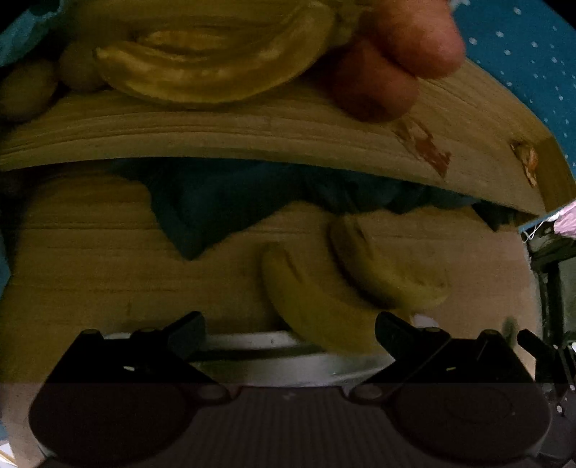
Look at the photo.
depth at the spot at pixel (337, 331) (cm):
15.7
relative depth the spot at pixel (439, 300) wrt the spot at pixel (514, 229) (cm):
-10.3
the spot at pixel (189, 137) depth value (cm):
14.4
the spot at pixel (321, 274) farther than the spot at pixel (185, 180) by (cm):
4.7
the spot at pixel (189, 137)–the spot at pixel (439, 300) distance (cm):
23.7
